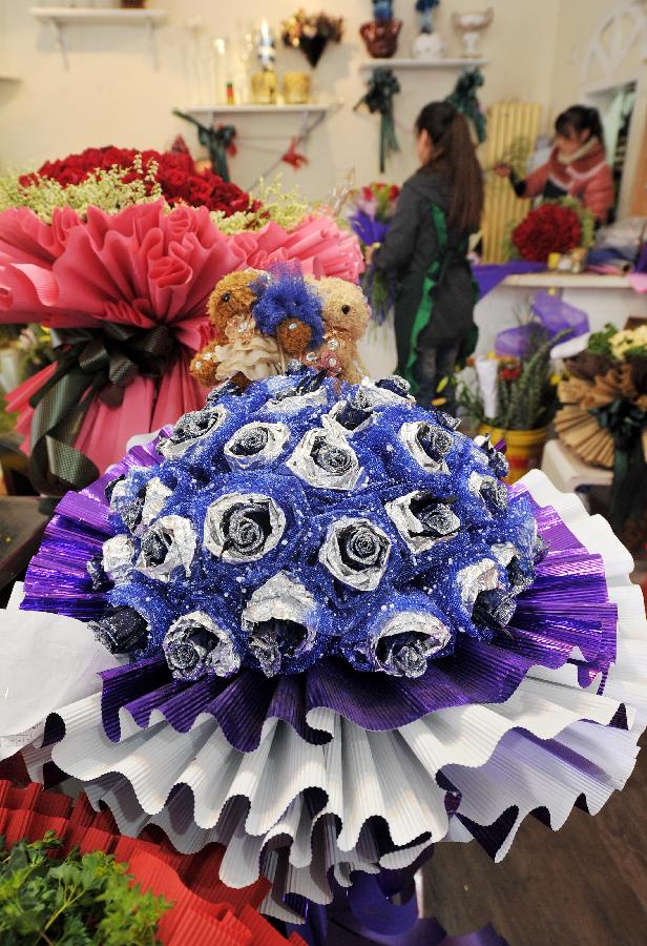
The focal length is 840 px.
Question: Of the ribbon bow near (78, 392) and the purple crepe paper wrapping near (333, 679), which lies nearer to the camera?
Answer: purple crepe paper wrapping

Question: Depth difference? the red carnation bunch near (166, 175) vs. point (396, 788). Answer in centimeters. A rough figure will do.
Answer: 44

Question: Is point (91, 286) more in the foreground than point (328, 453)? Yes or no?
Answer: no

Question: How far back from the lens is point (401, 782) in centimeters? A rough figure will do.
Answer: 70

Question: Distance from the ribbon bow near (78, 392) to the purple crepe paper wrapping near (333, 679) in centimeters? A rough figure will do.
Answer: 56

Question: What is the distance between point (328, 453) and the red carnation bunch near (166, 175), measured point to point in centimeters? A rough figure will do.
Answer: 59

